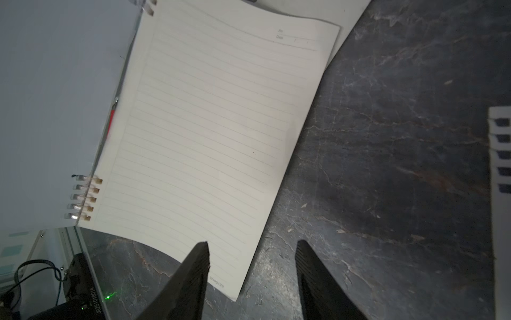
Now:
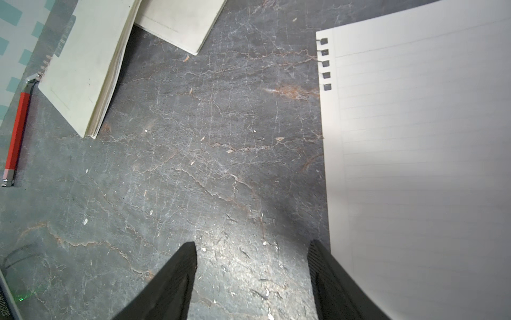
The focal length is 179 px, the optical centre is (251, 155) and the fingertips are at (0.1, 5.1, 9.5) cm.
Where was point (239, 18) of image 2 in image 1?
[358, 68]
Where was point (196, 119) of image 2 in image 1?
[296, 181]
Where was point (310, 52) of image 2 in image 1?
[475, 132]
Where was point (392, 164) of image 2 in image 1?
out of view
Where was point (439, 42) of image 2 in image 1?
out of view
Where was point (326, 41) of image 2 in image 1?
[507, 123]
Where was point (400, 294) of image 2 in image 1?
out of view
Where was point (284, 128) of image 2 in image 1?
[426, 226]
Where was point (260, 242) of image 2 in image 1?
out of view
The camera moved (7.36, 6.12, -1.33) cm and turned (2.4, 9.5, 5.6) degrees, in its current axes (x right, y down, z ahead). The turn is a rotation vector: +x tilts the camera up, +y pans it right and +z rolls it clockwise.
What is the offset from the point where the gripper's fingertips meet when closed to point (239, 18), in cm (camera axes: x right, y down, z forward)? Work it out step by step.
In image 1: (358, 68)
Lens distortion: small
Without the rotation = (358, 68) rotated by (-2.4, -9.5, -5.6) degrees = (312, 75)
Parallax in x = 312 - 239 = 73 px
Pixels from centre = 312 - 251 = 61 px
Depth = (focal length * move right - pixels from centre * move ahead) / parallax = (179 * 7.36 - 61 * (-1.33)) / 73 = (1317.44 - (-81.13)) / 73 = 1398.57 / 73 = 19.2 cm
Right of the camera ~ -1.3 cm
Down from the camera ~ -13.7 cm
From the fingertips = (right, down, depth) - fingertips = (-1.3, -13.7, 19.2) - (0.1, 5.1, 9.5) = (-1.4, -18.8, 9.7) cm
Between the fingers? no
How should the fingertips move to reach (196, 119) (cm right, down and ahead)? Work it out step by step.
In image 1: (296, 181)
Lens distortion: small
Without the rotation = (296, 181) rotated by (-2.4, -9.5, -5.6) degrees = (268, 185)
Parallax in x = 268 - 196 = 72 px
Pixels from centre = 268 - 251 = 17 px
Depth = (focal length * move right - pixels from centre * move ahead) / parallax = (179 * 7.36 - 17 * (-1.33)) / 72 = (1317.44 - (-22.61)) / 72 = 1340.05 / 72 = 18.6 cm
Right of the camera ~ -5.7 cm
Down from the camera ~ -3.5 cm
From the fingertips = (right, down, depth) - fingertips = (-5.7, -3.5, 18.6) - (0.1, 5.1, 9.5) = (-5.8, -8.6, 9.1) cm
Between the fingers? no
